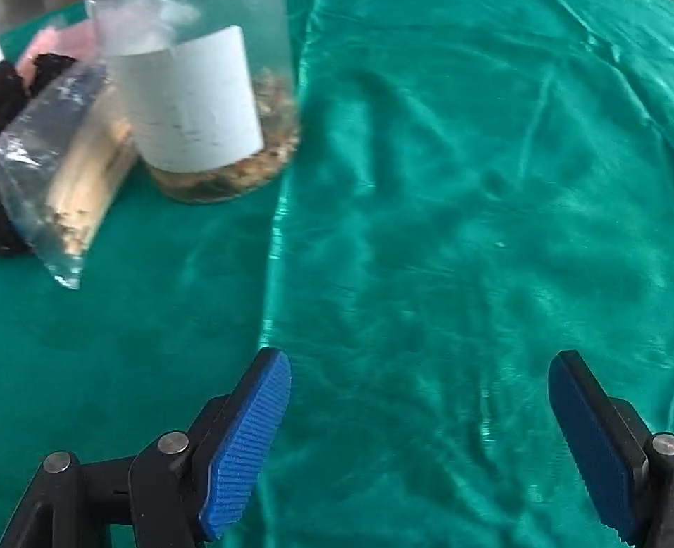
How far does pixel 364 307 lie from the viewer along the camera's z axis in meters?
0.167

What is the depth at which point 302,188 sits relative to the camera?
0.678ft

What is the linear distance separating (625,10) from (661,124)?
0.275m

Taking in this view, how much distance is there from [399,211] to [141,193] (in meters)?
0.138

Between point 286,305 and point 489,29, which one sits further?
point 489,29

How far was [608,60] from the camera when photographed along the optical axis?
269mm

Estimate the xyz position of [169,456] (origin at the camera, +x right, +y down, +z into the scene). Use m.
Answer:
(-0.034, 0.035, 0.075)

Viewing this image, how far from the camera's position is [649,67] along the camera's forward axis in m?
0.268

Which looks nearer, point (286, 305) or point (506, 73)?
point (286, 305)

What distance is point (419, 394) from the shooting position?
0.145 meters

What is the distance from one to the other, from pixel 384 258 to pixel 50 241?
156 millimetres

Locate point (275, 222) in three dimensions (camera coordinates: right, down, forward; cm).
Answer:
(-2.8, -2.3, 19.5)

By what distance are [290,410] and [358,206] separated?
0.319 ft

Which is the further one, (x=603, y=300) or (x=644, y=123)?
(x=644, y=123)

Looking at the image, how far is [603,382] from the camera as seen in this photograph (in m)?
0.136

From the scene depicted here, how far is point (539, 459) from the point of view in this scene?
0.410 feet

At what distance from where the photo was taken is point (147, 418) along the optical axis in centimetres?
14.7

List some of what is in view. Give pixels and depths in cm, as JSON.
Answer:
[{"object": "green cloth", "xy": [563, 196], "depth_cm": 19.0}]
